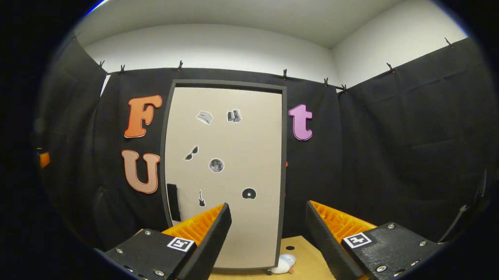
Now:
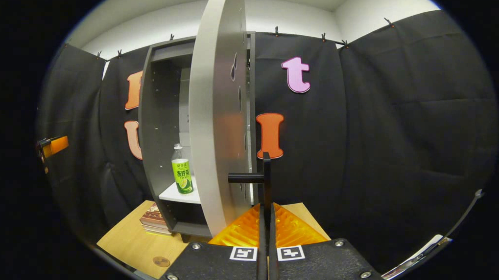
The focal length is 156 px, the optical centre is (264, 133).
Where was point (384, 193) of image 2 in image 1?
hidden
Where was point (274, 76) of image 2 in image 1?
hidden
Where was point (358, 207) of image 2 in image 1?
hidden
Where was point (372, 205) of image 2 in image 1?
hidden
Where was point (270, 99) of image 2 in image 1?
hidden
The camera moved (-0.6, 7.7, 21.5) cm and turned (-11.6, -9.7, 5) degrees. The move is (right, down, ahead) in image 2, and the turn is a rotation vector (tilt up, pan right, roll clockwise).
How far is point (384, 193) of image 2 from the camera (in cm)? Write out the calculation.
Match in image 1: hidden, so can't triangulate
Depth by eye ≈ 64.3 cm
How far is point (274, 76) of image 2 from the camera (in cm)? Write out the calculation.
Match in image 1: hidden, so can't triangulate
Depth by eye ≈ 91.4 cm
